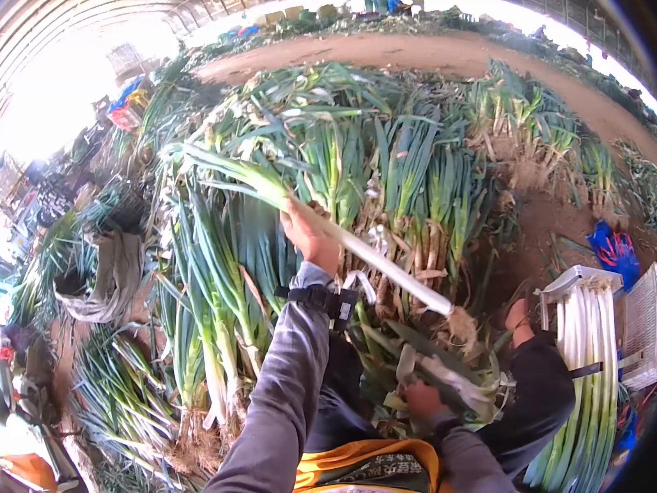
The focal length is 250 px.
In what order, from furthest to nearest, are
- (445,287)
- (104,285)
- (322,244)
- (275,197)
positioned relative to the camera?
(104,285)
(445,287)
(275,197)
(322,244)

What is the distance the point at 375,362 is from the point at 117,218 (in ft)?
5.358

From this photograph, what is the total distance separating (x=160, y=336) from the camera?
3.072 feet

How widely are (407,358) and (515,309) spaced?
426 millimetres

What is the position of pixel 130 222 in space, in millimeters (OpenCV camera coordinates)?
(-1327, -166, 1309)

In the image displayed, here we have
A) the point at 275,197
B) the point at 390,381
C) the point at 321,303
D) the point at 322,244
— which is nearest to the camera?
the point at 321,303

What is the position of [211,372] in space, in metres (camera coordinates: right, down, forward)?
(-0.365, 0.407, 0.671)

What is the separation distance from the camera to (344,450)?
34.8cm

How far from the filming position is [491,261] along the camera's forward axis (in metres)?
0.825

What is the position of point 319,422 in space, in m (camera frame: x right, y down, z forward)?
(-0.008, 0.307, 0.364)

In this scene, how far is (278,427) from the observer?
0.816ft

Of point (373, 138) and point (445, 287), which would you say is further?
point (373, 138)

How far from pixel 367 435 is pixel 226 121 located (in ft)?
4.494

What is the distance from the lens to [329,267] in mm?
409

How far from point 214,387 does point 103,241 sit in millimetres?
1008

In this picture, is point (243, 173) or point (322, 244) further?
point (243, 173)

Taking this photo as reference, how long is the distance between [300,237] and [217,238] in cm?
50.5

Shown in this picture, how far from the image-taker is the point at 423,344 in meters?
0.690

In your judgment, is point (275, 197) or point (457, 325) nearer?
point (457, 325)

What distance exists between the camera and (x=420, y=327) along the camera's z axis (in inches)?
29.57

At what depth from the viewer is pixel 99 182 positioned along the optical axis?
1966 millimetres

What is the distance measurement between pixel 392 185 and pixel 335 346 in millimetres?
741

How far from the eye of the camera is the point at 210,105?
5.485 ft
